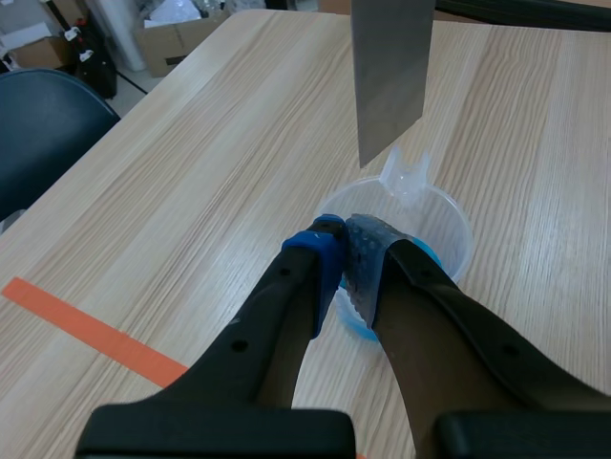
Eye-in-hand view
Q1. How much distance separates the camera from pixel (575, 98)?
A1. Approximately 391 mm

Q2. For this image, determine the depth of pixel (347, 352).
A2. Approximately 268 mm

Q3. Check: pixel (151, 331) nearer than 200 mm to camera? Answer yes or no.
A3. No

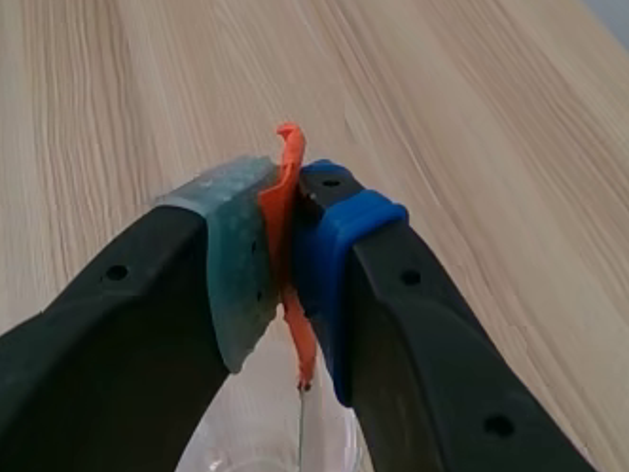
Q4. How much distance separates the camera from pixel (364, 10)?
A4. Approximately 615 mm

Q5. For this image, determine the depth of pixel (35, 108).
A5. Approximately 553 mm

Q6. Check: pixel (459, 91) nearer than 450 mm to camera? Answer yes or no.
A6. No

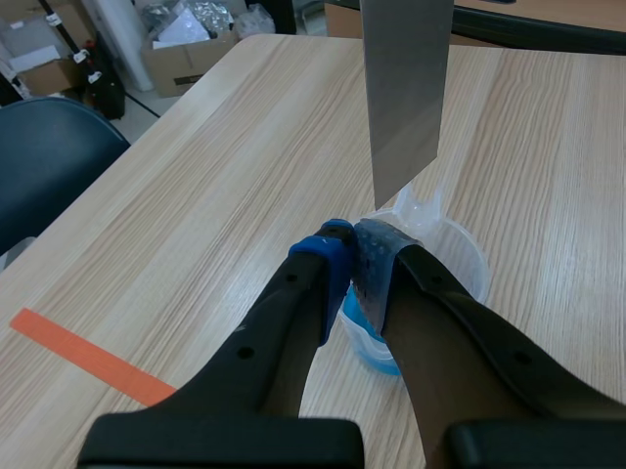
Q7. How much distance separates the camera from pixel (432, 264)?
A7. Approximately 101 mm

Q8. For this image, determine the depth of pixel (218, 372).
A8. Approximately 66 mm

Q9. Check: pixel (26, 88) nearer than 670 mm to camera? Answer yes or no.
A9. No

